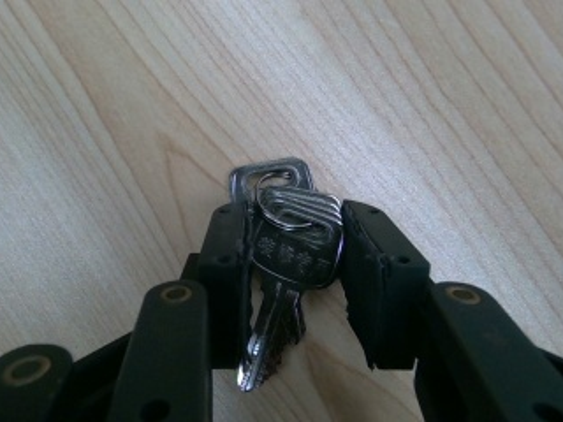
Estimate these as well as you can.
Tell me which of point 113,250 and point 222,317 is more distant from the lens.
Point 113,250
From the camera, how far is point 39,283?
About 11.0 centimeters
I need the depth offset of point 387,204 relative to point 291,245, please.
About 2.4 centimeters
How far is point 227,327 from where the picture was taken?
About 7.5 centimeters
Estimate how far from the lens point 212,247 is.
About 7.6 centimeters
